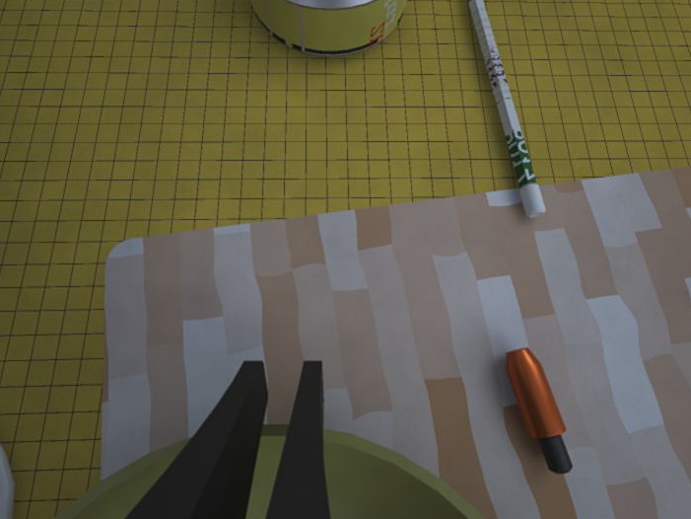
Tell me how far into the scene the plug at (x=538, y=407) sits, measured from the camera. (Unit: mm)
137 mm
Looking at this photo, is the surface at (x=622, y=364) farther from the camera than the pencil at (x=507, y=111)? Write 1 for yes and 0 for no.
0
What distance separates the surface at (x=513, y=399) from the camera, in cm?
15.0 cm
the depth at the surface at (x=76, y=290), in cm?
15.7 cm
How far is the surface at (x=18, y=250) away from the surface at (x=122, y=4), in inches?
5.6 in
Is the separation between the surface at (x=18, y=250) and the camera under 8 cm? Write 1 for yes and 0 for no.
0
